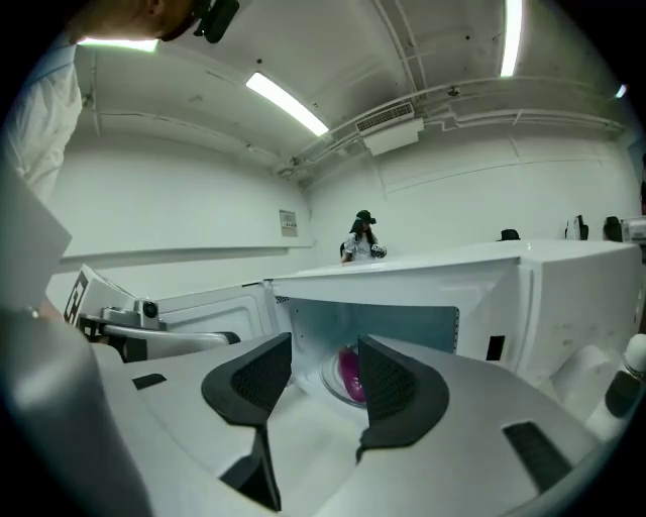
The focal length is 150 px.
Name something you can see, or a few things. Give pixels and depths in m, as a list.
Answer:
- eggplant [351, 374]: 0.220 m

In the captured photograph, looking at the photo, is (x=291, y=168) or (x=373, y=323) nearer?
(x=373, y=323)

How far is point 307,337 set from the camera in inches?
13.67

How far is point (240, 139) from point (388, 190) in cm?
250.8

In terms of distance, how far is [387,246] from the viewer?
2.579 meters

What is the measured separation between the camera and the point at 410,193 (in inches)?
88.60

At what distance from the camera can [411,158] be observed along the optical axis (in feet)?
7.017

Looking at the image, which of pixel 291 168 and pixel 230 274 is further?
pixel 291 168

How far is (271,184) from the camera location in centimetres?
265.5

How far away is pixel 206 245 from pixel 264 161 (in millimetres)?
1811

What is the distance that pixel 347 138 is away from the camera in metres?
2.147

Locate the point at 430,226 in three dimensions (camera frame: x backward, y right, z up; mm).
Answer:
(-2148, 1717, 546)

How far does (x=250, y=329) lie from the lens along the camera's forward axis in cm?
25.7

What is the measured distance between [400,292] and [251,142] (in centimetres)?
276.7

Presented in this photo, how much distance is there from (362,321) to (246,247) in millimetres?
2309

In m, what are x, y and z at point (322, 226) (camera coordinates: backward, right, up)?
(-3.262, -0.040, 0.733)

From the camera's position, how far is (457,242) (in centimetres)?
192.8

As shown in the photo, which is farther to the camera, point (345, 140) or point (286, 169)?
point (286, 169)
